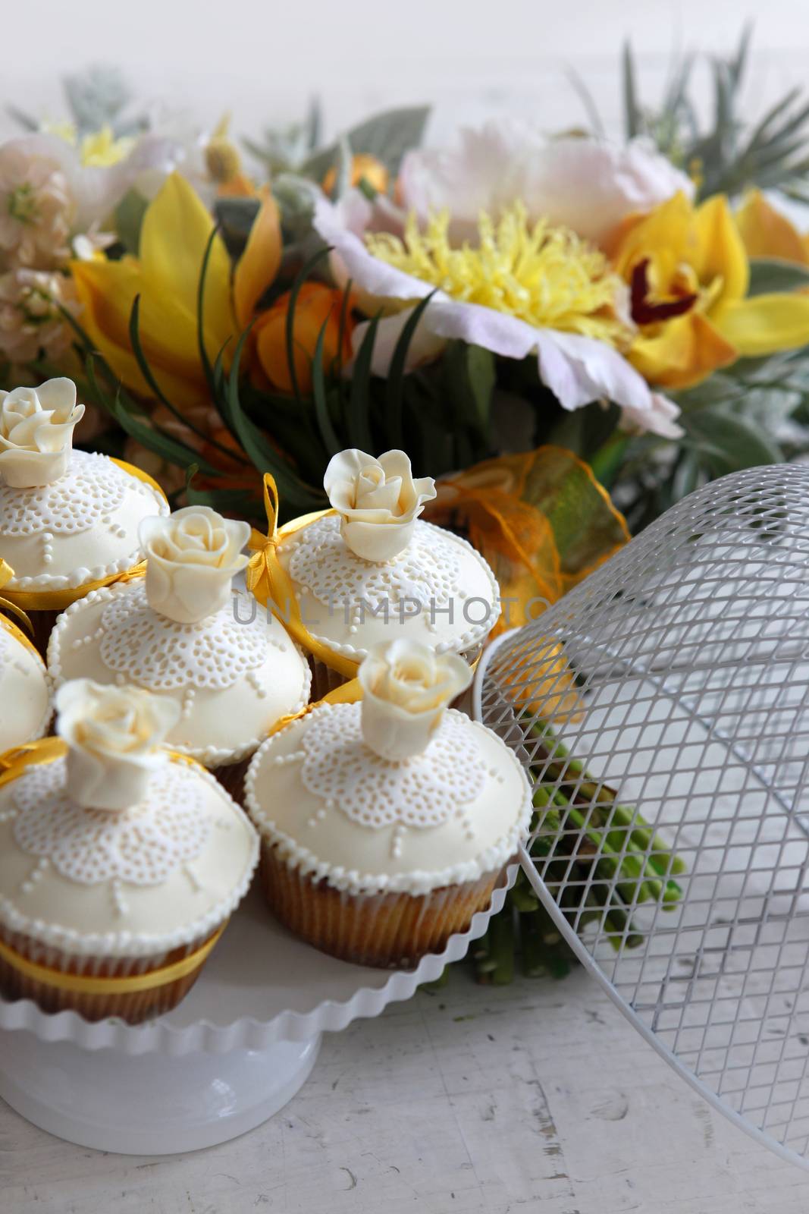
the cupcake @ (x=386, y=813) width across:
6.6 centimetres
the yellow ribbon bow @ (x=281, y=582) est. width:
3.0 centimetres
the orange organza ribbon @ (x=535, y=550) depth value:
55.4 centimetres
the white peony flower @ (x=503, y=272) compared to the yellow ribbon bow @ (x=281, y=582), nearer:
The yellow ribbon bow
